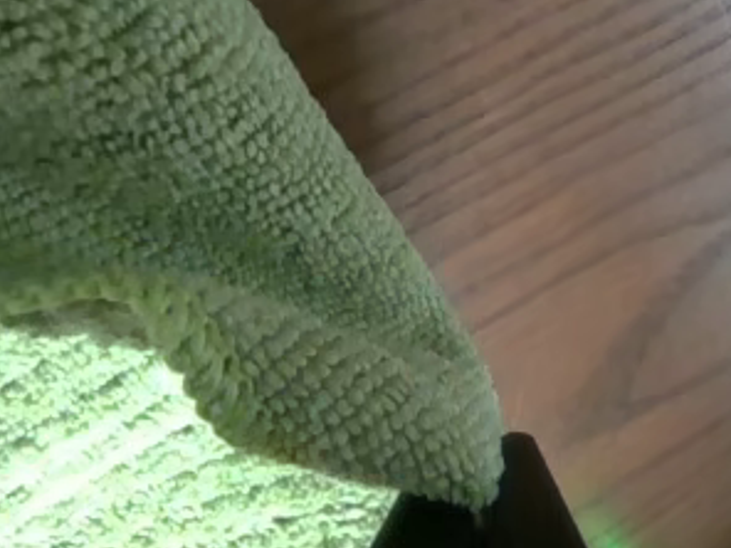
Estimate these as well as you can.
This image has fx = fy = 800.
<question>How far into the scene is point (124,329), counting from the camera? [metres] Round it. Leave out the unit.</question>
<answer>0.10</answer>
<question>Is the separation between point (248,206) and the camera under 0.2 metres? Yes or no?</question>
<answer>Yes.</answer>
